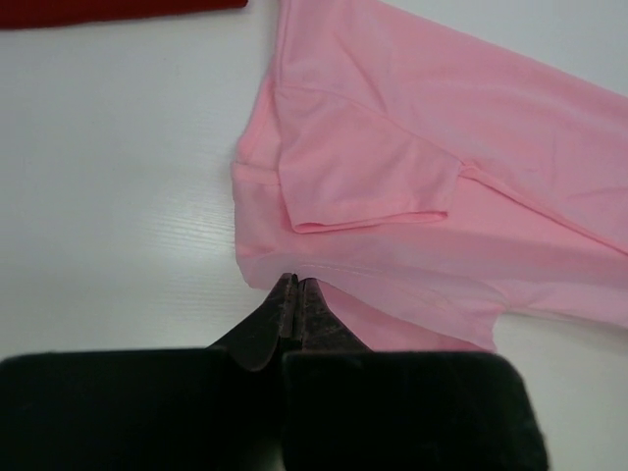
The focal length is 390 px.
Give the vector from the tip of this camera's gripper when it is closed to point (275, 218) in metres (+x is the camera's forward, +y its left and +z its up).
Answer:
(0.177, 0.029, 0.035)

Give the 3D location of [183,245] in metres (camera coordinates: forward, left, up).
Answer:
(0.320, 0.112, -0.004)

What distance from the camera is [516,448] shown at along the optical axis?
2.9 centimetres

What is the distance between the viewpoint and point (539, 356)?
343mm

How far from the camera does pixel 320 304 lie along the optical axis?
0.360ft

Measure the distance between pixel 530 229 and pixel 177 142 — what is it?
1.044 ft

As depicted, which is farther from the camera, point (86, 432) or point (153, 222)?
point (153, 222)

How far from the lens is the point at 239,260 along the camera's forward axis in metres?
0.322

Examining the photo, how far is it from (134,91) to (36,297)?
18.7 centimetres

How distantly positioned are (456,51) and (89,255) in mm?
364

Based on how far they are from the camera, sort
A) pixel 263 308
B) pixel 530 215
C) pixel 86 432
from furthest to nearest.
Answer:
pixel 530 215 → pixel 263 308 → pixel 86 432

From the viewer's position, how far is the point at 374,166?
0.336 meters

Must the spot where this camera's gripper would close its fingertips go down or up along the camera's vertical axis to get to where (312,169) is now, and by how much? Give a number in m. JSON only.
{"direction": "up", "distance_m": 0.078}

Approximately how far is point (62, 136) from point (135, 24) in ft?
0.375

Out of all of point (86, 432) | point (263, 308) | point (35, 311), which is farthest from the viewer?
point (35, 311)

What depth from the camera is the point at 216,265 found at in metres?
0.321

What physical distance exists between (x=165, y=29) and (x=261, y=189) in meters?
0.161

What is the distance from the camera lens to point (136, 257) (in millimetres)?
316

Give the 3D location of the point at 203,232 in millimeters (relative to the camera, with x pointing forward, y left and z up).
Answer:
(322, 95, 8)

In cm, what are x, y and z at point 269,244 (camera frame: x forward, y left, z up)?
(32.3, 4.0, -0.3)

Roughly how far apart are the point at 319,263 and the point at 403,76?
0.184 m

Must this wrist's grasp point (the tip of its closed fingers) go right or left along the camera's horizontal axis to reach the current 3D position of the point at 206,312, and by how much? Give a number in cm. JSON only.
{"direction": "left", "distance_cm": 8.6}

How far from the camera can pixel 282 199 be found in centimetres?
32.8

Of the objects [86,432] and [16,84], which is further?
[16,84]

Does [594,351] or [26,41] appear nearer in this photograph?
[26,41]

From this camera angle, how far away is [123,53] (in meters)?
0.322

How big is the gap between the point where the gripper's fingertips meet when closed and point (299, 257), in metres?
0.174
